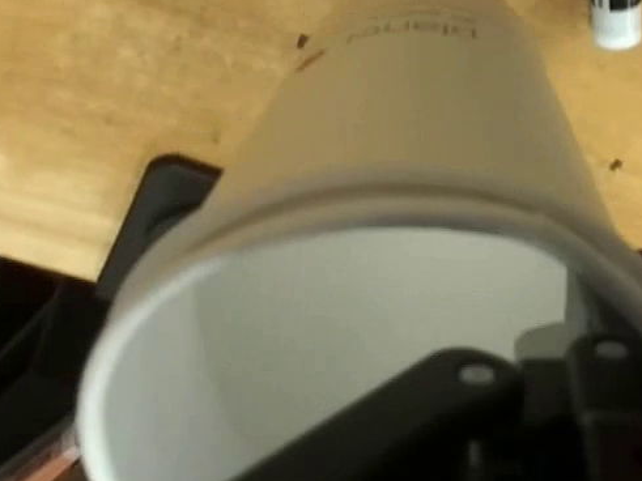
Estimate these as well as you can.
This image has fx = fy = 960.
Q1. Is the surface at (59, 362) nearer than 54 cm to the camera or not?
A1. no

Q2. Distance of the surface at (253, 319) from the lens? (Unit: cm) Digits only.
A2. 20.5

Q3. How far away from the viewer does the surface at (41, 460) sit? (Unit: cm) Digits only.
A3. 110.8

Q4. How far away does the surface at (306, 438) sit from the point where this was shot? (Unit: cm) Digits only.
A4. 11.0

